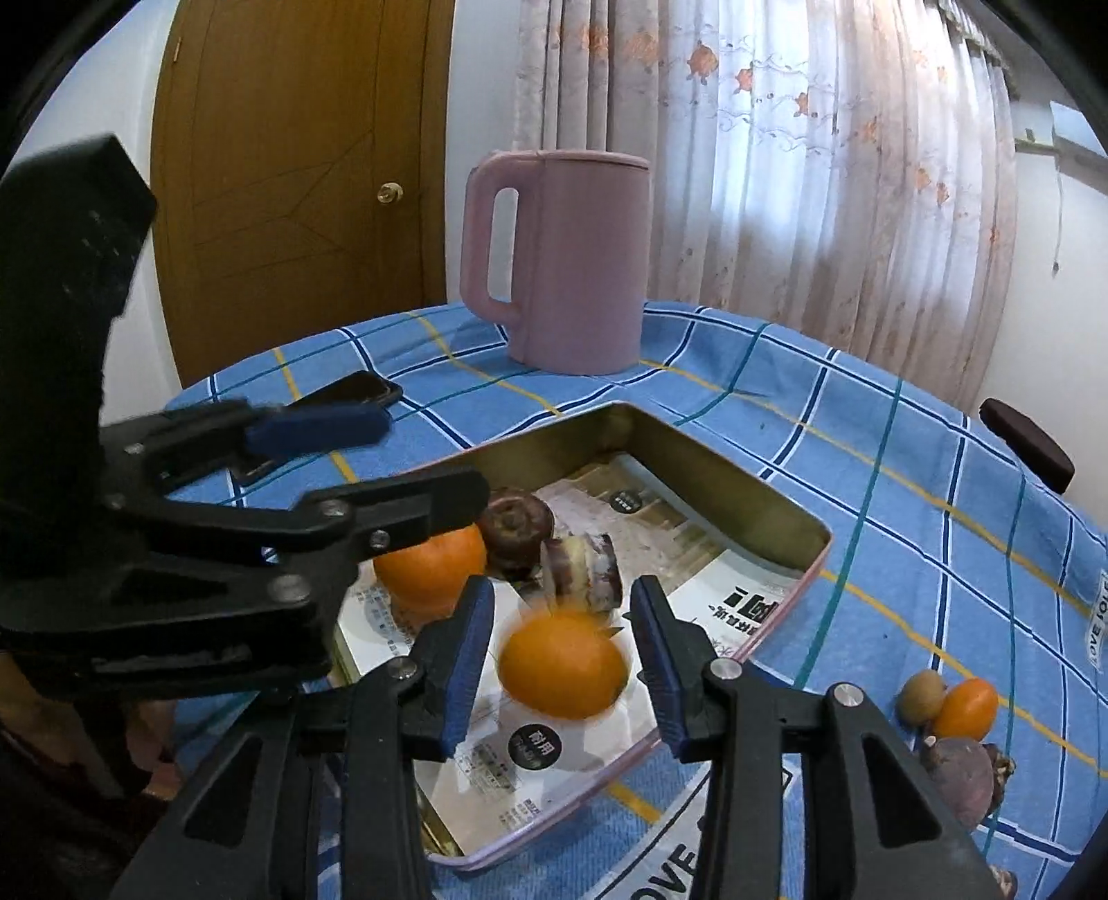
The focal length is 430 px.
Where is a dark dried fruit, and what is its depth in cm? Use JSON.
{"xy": [517, 520], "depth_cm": 19.2}
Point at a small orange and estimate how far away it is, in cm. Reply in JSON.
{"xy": [559, 664], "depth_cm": 10.8}
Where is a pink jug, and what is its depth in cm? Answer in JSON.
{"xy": [571, 317], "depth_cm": 36.9}
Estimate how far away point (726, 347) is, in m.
0.40
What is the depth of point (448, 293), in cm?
99.3
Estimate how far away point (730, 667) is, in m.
0.07
